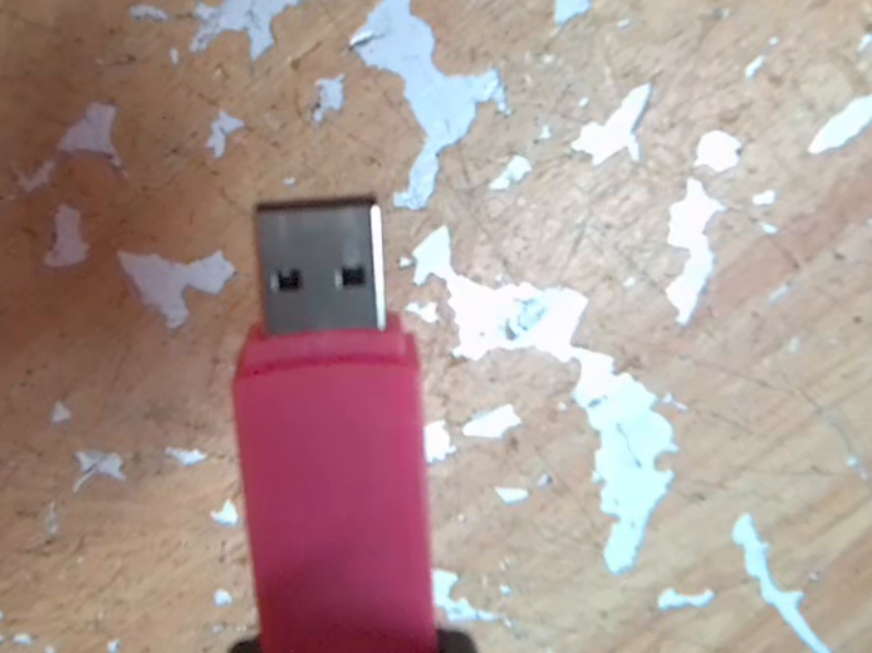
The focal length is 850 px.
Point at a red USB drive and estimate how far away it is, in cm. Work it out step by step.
Position in the image: (326, 391)
Edges: (243, 473), (423, 461)
Size in pixels = sqrt((423 - 243)^2 + (473 - 461)^2) = 180 px
Physical size ≈ 1.7 cm
Depth = focal length * physical size / size in pixels = 850 * 1.7 / 180 = 8.0 cm
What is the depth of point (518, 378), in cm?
14.1
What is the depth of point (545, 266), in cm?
13.7
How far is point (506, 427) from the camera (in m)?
0.143
